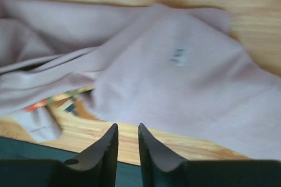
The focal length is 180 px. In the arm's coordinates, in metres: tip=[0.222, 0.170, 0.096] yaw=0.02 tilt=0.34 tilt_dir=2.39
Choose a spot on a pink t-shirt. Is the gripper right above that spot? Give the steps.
Pink t-shirt: at (168, 85)
Going straight down, the gripper lands at: (146, 79)
Offset right in the image ≈ 0.027 m
Offset up in the image ≈ -0.007 m
Image right, in the arm's axes = (cos(yaw), sin(yaw)) = (cos(0.02), sin(0.02)) = (1.000, 0.020)
Image up, in the arm's axes = (-sin(yaw), cos(yaw)) = (-0.020, 1.000)
Move = offset right · image right + offset up · image up = 0.027 · (1.000, 0.020) + (-0.007) · (-0.020, 1.000) = (0.027, -0.006) m
Target = tip + move = (0.222, 0.170) + (0.027, -0.006) = (0.249, 0.164) m
Distance to move = √(0.027² + (-0.006)²) = 0.028 m
Lined up (within 0.02 m)? 0.028 ≥ 0.02, so no
